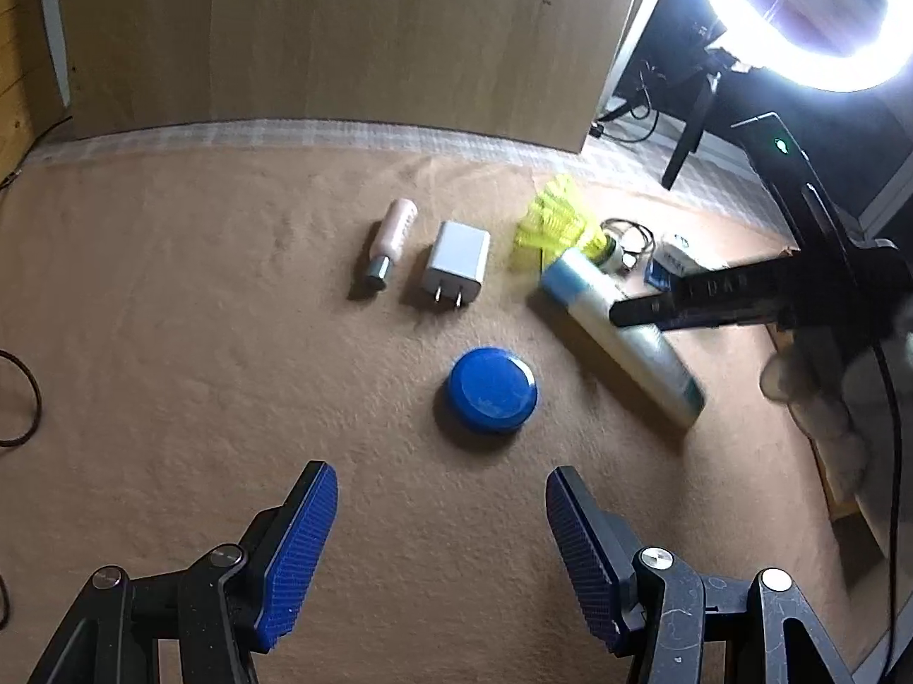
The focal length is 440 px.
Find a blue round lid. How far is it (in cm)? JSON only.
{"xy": [493, 389], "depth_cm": 23.1}
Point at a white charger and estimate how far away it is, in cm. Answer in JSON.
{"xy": [454, 262], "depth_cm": 25.8}
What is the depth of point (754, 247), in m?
0.416
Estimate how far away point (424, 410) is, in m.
0.232
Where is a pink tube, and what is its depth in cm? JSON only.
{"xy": [392, 236], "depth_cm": 26.5}
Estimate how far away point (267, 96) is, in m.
0.329
